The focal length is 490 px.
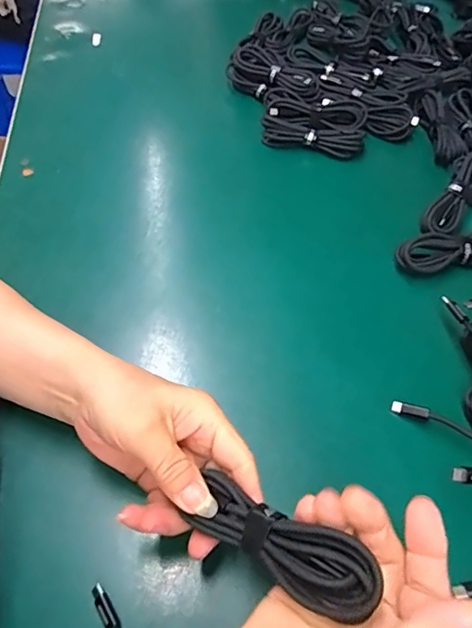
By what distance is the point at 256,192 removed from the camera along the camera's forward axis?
1.092 metres

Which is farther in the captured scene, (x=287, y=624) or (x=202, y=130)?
(x=202, y=130)

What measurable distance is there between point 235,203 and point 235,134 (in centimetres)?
14.8

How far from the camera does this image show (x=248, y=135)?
1.058 m

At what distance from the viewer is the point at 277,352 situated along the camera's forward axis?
3.392ft

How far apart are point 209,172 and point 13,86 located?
0.735 m

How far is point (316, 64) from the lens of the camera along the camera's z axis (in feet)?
1.996

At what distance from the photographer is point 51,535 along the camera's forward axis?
13.26 inches

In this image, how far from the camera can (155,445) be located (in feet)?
0.859

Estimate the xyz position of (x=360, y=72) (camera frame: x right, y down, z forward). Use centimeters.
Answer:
(15.2, -29.8, 60.3)

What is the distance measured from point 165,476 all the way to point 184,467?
11 mm

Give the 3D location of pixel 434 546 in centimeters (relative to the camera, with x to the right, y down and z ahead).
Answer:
(8.9, 10.4, 22.6)

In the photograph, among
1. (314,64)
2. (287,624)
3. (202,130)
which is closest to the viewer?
(287,624)

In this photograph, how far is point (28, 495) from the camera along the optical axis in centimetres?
34.7

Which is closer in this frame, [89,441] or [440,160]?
[89,441]

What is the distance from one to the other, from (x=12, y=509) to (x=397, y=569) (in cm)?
25.3

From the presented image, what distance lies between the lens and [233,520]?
0.254 meters

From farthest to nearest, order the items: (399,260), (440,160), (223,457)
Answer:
(440,160), (399,260), (223,457)

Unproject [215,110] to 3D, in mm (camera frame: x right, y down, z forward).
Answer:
(-45, -442, 1053)

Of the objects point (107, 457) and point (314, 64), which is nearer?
point (107, 457)

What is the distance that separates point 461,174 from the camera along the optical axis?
484 millimetres

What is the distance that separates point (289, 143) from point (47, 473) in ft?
1.330

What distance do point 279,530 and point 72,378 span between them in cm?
15.1
